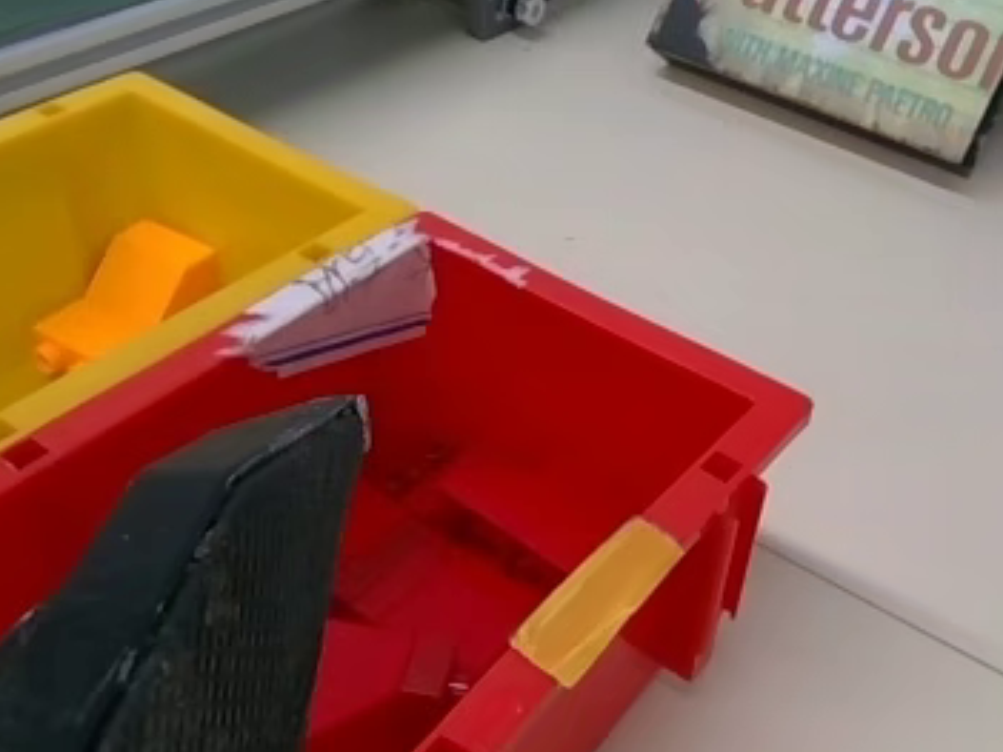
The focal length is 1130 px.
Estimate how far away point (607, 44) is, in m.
0.591
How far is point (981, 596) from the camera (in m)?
0.321
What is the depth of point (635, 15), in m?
0.622
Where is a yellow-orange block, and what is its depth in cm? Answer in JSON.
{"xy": [155, 270], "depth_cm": 34.9}
